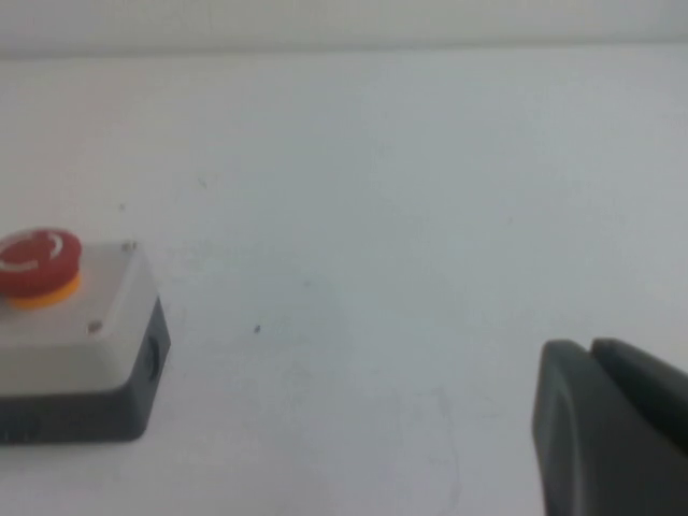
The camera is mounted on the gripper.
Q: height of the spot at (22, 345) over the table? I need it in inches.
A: 2.6
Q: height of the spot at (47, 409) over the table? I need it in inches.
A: 1.0
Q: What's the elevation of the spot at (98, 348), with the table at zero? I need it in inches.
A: 2.3
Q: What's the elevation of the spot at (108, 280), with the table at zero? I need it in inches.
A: 2.6
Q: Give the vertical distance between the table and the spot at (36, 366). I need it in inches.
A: 2.1
